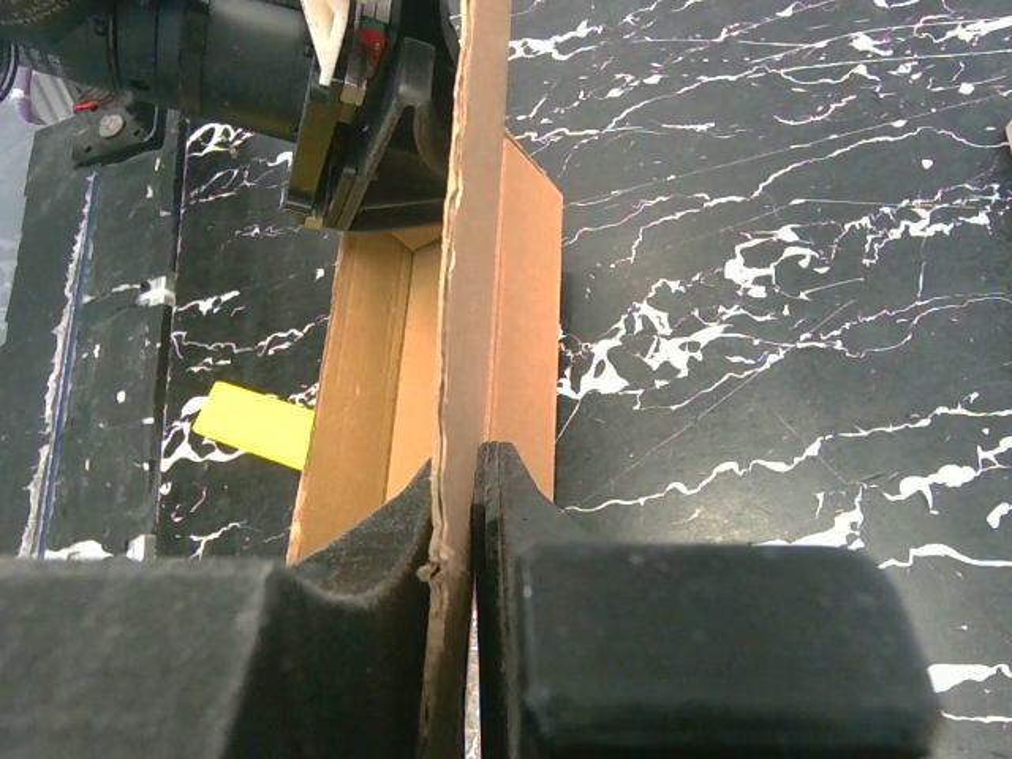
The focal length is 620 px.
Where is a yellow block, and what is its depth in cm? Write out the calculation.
Pixel: (269, 427)
Opposite edges: (246, 452), (265, 396)
Span in pixels = √((265 - 246)² + (452 - 396)²) = 59 px
Actual span ≈ 2.9 cm
Distance from the camera = focal length × actual span / span in pixels = 620 × 2.9 / 59 = 30.5 cm
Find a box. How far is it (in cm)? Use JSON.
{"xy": [396, 354], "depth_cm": 28.6}
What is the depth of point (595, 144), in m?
0.342
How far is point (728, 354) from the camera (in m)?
0.283
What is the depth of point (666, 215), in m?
0.316
